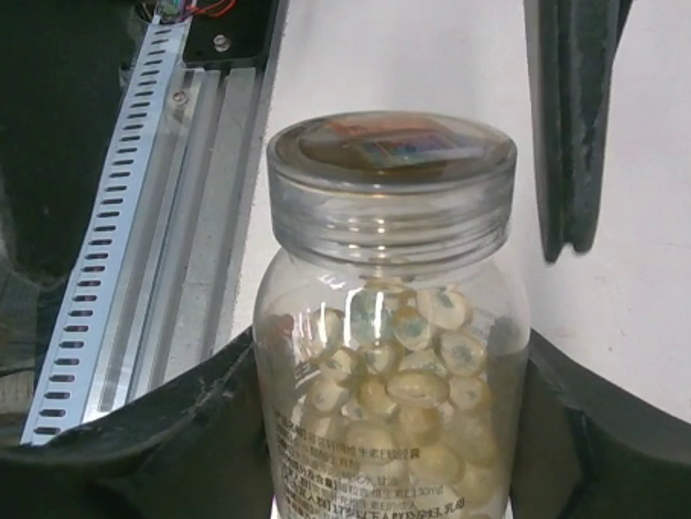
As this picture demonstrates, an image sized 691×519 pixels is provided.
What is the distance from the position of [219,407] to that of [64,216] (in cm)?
5.4

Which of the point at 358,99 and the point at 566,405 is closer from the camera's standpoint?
the point at 566,405

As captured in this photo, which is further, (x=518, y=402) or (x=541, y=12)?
(x=518, y=402)

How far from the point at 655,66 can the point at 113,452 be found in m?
0.431

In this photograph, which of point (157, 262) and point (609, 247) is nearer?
point (609, 247)

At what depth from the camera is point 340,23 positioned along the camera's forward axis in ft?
1.542

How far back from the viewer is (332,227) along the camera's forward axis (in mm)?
84

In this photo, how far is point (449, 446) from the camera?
0.317 ft

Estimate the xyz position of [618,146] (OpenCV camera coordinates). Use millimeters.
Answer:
(179, -74, 372)

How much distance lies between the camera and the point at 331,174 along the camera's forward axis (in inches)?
3.26

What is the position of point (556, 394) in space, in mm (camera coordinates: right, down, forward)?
(33, 21, 91)

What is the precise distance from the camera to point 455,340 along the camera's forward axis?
9.2 centimetres

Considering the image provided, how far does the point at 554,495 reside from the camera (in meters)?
0.090

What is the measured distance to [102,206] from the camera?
450 millimetres

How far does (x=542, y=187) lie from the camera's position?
0.088 meters

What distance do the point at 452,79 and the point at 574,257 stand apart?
0.530ft

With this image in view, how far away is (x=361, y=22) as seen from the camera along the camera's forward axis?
0.466 m

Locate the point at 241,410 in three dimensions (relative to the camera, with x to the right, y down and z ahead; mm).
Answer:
(-17, 25, 101)

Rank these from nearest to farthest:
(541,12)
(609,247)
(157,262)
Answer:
1. (541,12)
2. (609,247)
3. (157,262)

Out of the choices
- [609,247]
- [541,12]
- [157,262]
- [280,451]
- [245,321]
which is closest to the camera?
[541,12]

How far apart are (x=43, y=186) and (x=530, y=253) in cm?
29.5

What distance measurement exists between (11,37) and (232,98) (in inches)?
14.54

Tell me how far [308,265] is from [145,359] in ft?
1.068
